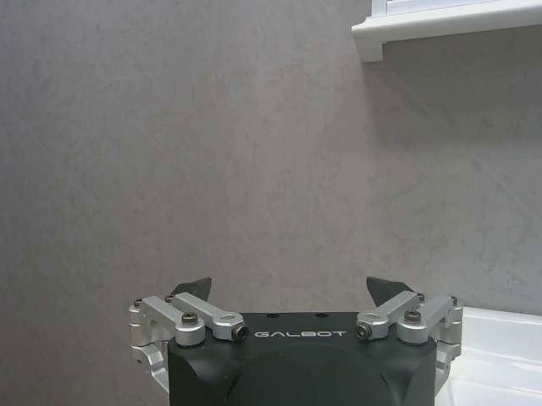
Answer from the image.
> Need depth of the grey wall @ (212,151) from the camera. Use millimeters. Leave out the unit.
659
> Please compute the straight-line distance between the grey wall @ (212,151) and the spot at pixel (254,130). Use millimeters. Leave out the unit.
97
> depth of the spot at pixel (297,249)
Use millimeters. Leave out the unit.
637
